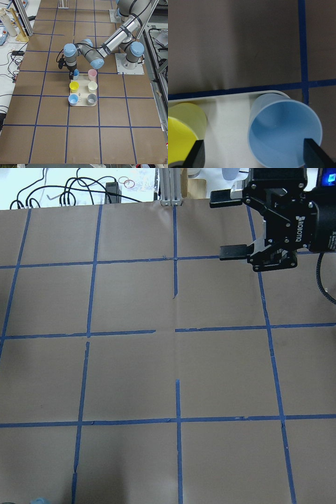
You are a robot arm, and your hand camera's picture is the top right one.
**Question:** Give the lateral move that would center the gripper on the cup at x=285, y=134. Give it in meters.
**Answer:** 0.047 meters to the right, approximately.

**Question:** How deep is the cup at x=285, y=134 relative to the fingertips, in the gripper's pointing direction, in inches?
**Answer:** 2.2 inches or so.

